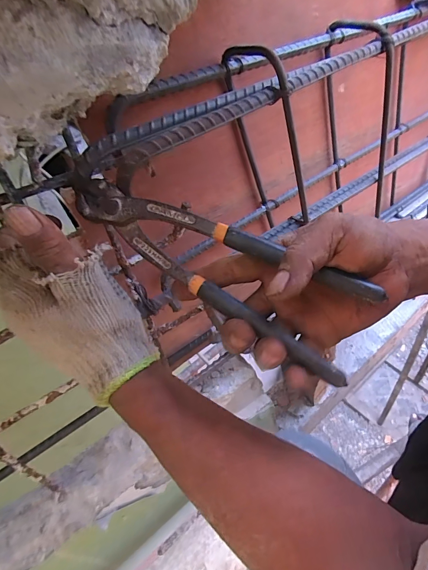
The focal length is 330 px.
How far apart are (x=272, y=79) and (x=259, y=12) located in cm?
9.6

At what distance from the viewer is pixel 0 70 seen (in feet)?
0.58

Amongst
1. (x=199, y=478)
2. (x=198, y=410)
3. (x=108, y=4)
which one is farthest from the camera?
(x=198, y=410)

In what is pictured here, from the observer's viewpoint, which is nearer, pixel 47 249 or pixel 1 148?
pixel 1 148

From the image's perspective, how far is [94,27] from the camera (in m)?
0.19

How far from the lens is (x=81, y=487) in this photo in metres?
0.40

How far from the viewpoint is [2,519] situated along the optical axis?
15.78 inches

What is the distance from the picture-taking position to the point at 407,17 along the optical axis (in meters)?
0.41

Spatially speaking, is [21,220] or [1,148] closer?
[1,148]

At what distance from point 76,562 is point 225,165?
1.617 ft

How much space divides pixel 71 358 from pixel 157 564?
0.32 m

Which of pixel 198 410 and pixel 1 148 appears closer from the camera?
pixel 1 148

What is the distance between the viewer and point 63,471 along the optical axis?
1.476 feet

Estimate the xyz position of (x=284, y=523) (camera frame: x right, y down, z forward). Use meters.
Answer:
(0.043, 0.139, 0.181)

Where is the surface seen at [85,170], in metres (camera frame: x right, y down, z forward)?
(-0.087, -0.080, 0.255)

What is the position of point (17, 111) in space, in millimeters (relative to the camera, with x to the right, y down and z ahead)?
(-95, -86, 188)

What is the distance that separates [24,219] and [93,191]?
0.184ft

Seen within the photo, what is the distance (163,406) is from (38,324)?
0.09 metres

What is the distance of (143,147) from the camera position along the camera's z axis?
249 mm

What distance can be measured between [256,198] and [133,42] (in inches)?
10.41

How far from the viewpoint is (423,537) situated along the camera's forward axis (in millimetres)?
173

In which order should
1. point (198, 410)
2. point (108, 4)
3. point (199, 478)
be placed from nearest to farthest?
point (108, 4), point (199, 478), point (198, 410)

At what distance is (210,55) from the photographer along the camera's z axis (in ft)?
1.10
